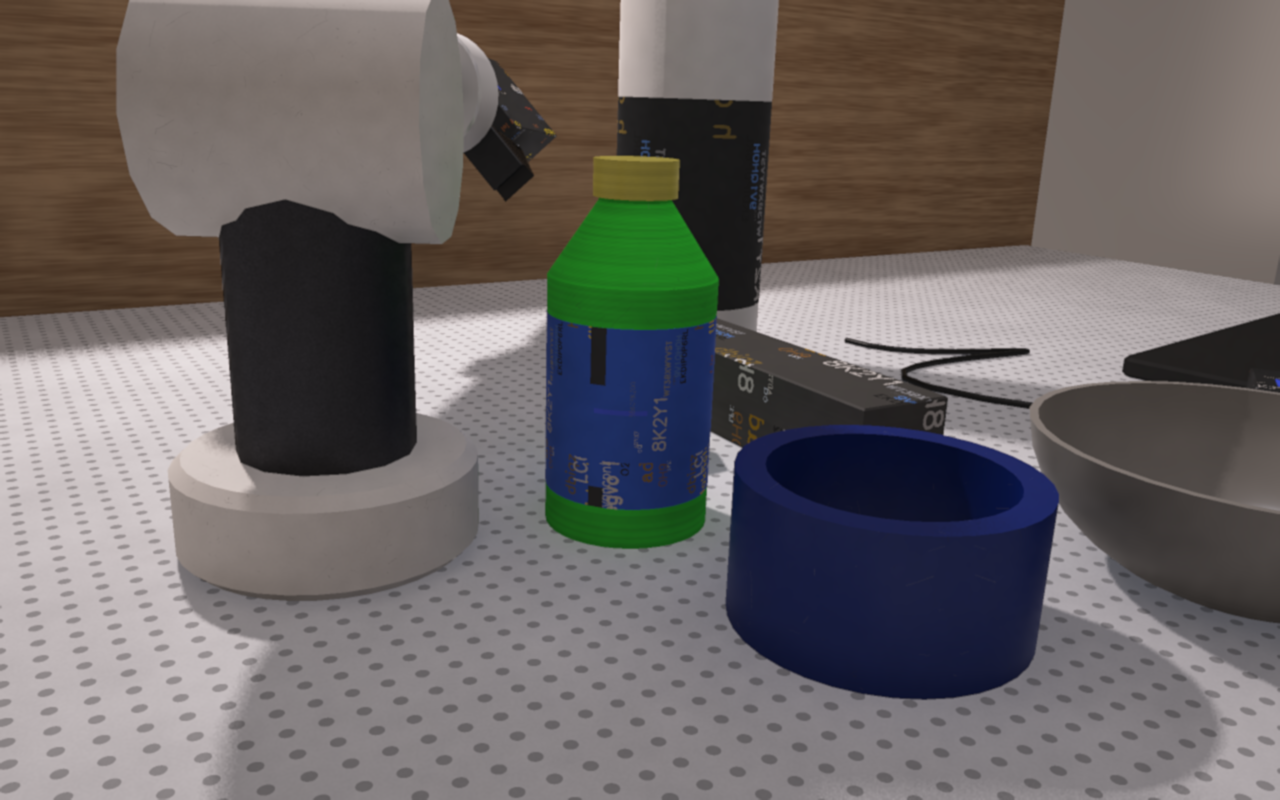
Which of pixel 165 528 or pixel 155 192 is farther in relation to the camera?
pixel 165 528

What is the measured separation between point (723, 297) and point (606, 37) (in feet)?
1.289

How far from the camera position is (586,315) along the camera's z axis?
0.349 metres

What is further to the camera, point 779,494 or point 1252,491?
point 1252,491

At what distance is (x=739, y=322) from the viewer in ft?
1.958

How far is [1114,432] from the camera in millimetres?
414

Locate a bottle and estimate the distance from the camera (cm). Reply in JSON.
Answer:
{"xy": [630, 365], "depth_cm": 35.0}

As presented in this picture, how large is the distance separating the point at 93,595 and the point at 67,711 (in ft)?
0.220

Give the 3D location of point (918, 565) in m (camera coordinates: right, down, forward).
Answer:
(0.073, 0.043, 0.270)

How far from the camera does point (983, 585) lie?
27.4cm

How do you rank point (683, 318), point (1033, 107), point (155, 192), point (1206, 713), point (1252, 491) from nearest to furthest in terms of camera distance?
point (1206, 713) → point (155, 192) → point (683, 318) → point (1252, 491) → point (1033, 107)

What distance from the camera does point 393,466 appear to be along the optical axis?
0.341 meters

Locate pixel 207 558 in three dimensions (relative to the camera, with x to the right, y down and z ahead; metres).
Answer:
(-0.135, 0.049, 0.322)

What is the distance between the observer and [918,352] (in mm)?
674

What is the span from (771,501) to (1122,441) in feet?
0.663

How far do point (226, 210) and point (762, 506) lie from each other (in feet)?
0.595

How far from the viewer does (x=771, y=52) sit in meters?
0.569

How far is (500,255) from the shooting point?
0.877 meters
